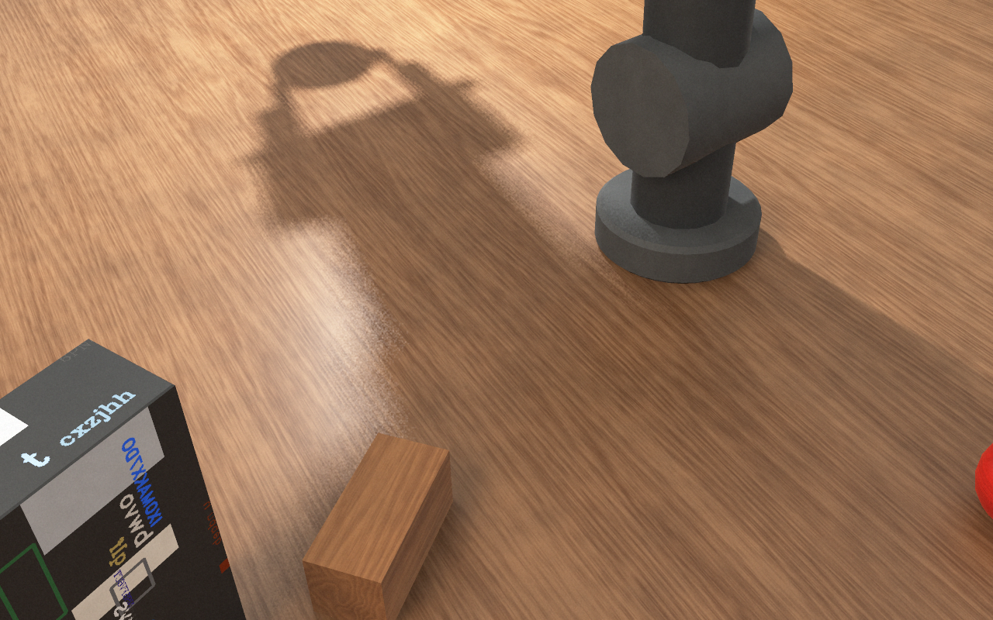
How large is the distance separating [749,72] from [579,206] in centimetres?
20.8

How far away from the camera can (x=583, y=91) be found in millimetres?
1042

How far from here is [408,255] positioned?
0.831 meters

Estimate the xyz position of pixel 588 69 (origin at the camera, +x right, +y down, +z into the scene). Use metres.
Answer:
(0.097, -0.255, 1.081)

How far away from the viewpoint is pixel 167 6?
1233 millimetres

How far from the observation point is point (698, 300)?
2.553 ft

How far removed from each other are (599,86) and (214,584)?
44.6 centimetres

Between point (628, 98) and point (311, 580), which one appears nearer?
point (311, 580)

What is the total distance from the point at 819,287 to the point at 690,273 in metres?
0.101

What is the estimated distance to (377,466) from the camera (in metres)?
0.593

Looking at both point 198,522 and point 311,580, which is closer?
point 198,522

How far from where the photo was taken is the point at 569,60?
1099 mm

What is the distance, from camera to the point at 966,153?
935 mm

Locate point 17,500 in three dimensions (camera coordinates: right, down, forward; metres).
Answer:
(-0.180, 0.072, 0.384)

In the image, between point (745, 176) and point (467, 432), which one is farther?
point (745, 176)

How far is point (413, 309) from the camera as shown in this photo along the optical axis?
77.6cm

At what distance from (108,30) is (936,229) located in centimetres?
91.6

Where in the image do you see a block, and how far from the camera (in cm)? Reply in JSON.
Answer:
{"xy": [379, 531], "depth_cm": 55.6}
